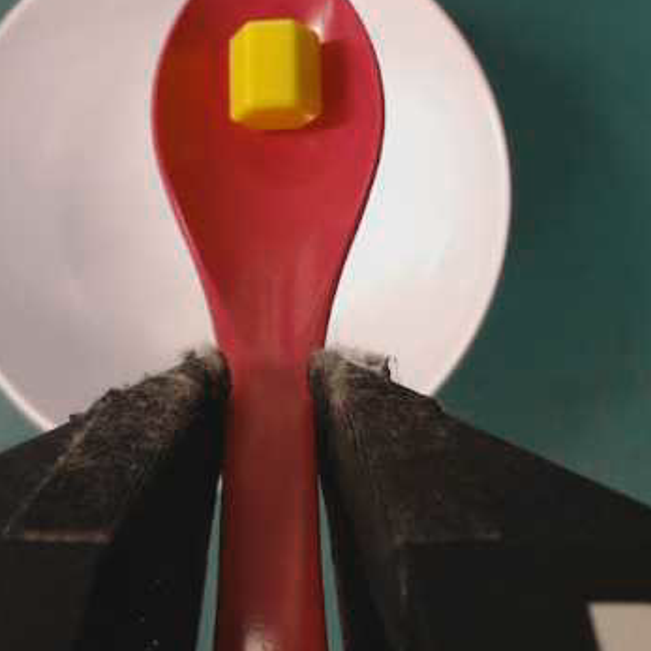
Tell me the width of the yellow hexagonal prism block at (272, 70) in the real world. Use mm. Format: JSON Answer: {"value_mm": 12}
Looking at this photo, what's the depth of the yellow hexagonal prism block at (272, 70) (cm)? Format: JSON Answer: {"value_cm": 15.3}
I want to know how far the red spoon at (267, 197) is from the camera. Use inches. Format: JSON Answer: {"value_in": 6.1}
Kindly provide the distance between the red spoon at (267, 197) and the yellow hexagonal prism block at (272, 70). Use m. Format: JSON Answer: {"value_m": 0.016}
